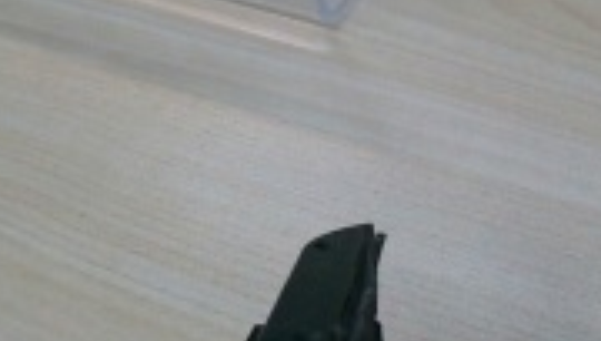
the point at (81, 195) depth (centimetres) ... 19
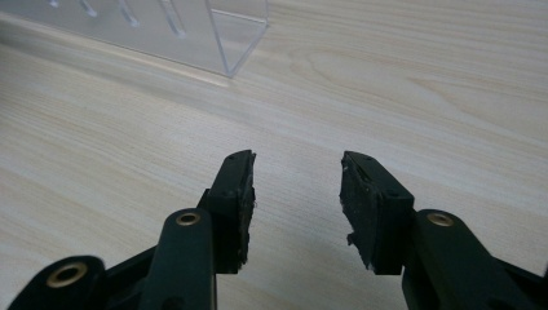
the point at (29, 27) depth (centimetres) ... 25
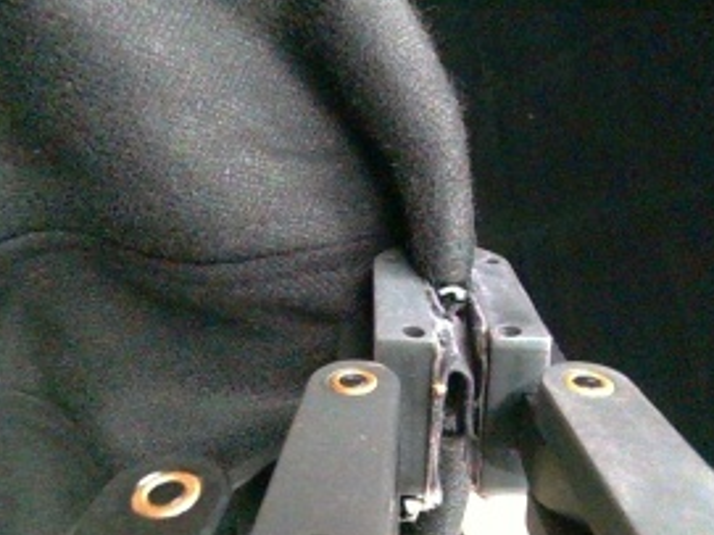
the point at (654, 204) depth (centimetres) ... 110
